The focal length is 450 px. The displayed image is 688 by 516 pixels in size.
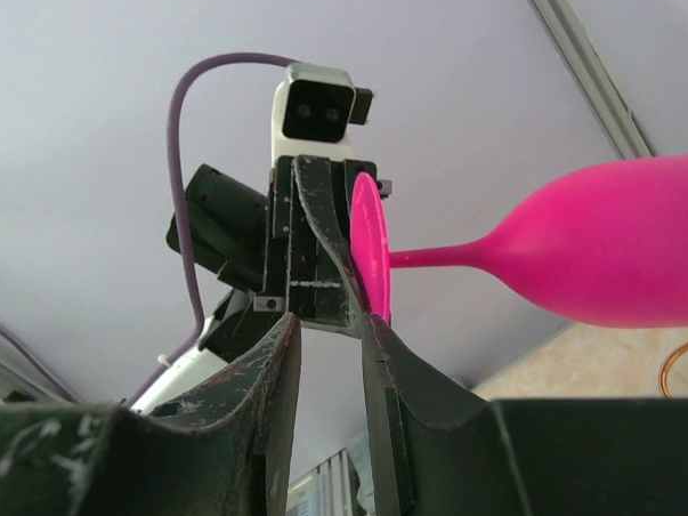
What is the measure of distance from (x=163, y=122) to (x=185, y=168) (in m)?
0.069

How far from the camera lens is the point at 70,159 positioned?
64.7cm

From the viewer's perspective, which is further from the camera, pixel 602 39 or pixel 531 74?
pixel 531 74

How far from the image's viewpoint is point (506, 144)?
2.219ft

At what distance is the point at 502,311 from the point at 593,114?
13.76 inches

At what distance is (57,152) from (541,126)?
2.341ft

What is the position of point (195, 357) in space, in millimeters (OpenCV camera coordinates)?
(-127, 85, 380)

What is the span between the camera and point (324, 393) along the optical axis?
855mm

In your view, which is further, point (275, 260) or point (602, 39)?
point (602, 39)

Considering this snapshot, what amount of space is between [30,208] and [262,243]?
1.765 ft

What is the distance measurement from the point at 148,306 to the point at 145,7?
449 millimetres

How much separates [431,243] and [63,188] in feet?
1.886

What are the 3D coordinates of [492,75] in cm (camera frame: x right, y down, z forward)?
(21.2, -26.0, 63.5)

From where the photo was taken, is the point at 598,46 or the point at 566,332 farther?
the point at 566,332

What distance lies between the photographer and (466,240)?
2.421ft

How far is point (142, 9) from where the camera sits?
1.888 feet

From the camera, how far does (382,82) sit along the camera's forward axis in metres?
0.630

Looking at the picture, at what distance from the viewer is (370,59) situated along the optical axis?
2.023 ft

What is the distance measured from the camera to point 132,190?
2.198 ft

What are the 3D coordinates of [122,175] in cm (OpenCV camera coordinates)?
(-32.8, -12.3, 66.0)

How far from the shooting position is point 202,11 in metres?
0.580

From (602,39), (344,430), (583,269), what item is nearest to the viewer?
(583,269)

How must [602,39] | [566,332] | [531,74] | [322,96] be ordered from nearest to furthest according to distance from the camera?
[322,96] < [602,39] < [531,74] < [566,332]
